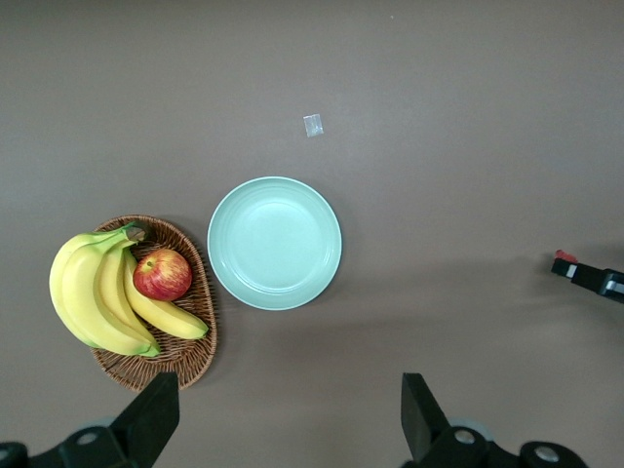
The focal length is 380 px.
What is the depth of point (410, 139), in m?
0.55
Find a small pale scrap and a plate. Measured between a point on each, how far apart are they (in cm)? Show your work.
Small pale scrap: at (313, 125), depth ≈ 55.4 cm
Plate: at (275, 243), depth ≈ 56.9 cm
Gap in the image plane ≈ 18.2 cm
Depth gap = 56.9 - 55.4 = 1.5 cm
Straight-line distance = √(gap in the image plane² + depth gap²) = √(18.2² + 1.5²) = 18.3 cm
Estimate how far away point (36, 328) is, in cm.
61.7
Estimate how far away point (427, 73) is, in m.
0.54
